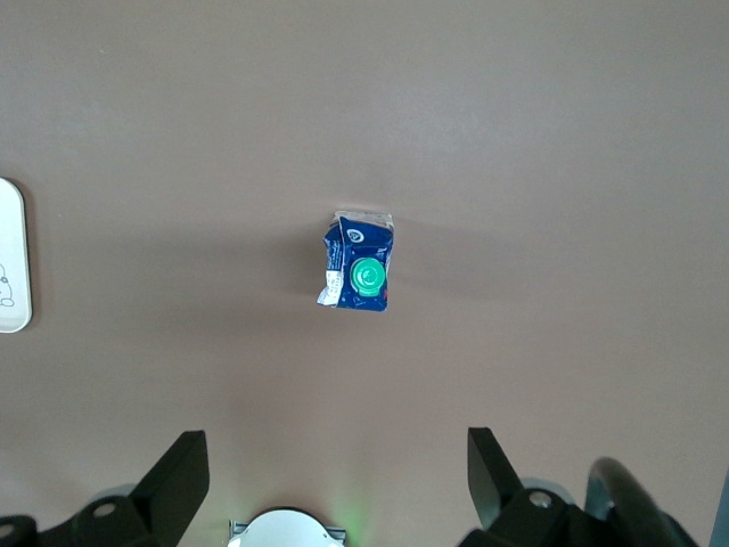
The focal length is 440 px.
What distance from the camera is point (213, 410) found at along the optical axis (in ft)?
2.171

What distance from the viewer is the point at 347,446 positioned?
672 mm

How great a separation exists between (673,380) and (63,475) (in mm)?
947

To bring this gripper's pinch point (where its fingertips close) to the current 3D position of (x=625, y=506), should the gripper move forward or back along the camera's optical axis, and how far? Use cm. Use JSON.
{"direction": "back", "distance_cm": 6.5}

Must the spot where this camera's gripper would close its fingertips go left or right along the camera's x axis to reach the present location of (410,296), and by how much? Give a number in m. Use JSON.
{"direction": "right", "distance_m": 0.071}

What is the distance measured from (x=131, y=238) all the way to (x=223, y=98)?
9.05 inches

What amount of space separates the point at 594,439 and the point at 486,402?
17.7 cm

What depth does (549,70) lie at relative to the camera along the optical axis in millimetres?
547

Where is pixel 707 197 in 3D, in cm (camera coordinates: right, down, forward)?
(45.2, -10.3, 57.8)

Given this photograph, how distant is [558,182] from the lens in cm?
57.8

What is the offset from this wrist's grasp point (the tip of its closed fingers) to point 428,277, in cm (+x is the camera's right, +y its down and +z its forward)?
(9.6, -5.7, 44.6)

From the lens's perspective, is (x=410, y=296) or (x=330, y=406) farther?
(x=330, y=406)

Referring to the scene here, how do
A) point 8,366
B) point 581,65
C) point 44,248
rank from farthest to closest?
point 8,366, point 44,248, point 581,65

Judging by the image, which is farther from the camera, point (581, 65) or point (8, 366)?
point (8, 366)

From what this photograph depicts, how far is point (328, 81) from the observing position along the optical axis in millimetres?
555

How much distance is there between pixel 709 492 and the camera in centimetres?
67.9

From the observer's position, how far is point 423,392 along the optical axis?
2.129 feet

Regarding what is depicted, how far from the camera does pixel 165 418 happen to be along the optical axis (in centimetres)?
66.7

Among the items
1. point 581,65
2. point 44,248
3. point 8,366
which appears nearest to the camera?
point 581,65

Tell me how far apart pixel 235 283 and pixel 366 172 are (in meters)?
0.237

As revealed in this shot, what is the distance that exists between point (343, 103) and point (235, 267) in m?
0.263

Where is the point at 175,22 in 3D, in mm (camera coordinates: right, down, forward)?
(-238, -314, 542)

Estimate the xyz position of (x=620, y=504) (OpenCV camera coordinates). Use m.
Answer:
(0.058, 0.053, 0.101)

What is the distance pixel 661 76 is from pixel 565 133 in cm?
13.2

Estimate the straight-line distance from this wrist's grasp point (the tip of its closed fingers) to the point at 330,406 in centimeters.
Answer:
51.3

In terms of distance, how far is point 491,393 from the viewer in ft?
2.124

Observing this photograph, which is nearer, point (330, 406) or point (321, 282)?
point (321, 282)
